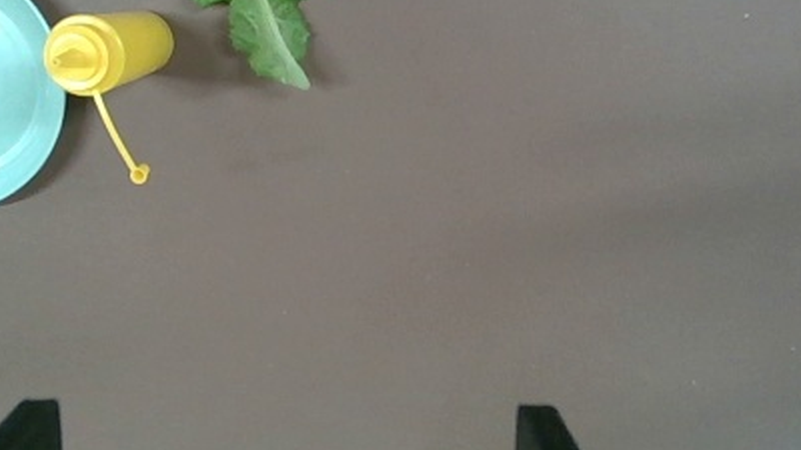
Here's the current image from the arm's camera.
Q1. Work out how far the gripper fingertips are from the yellow squeeze bottle at [95, 53]. [mm] No need to be exact.
A1. 325

